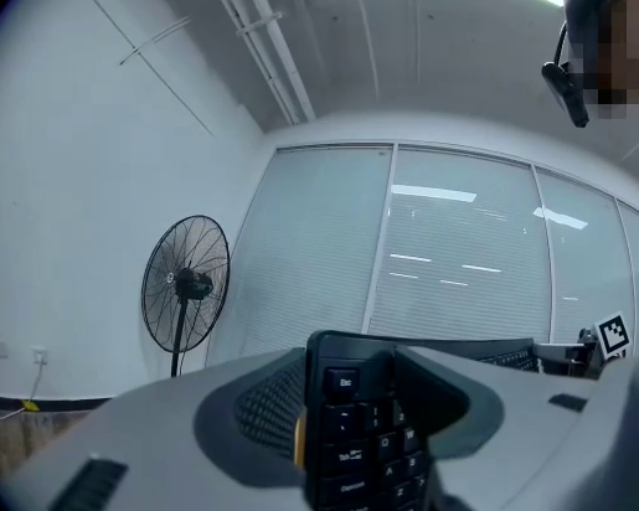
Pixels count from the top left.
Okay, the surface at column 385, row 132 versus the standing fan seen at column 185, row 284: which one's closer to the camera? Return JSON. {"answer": "standing fan seen at column 185, row 284"}
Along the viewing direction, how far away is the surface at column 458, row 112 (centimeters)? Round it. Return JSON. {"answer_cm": 110}
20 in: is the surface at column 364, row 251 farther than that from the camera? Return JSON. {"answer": true}
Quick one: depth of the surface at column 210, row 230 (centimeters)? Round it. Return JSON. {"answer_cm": 103}
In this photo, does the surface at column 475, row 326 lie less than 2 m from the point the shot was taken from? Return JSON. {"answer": true}
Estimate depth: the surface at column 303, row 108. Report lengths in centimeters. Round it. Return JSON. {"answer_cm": 147}
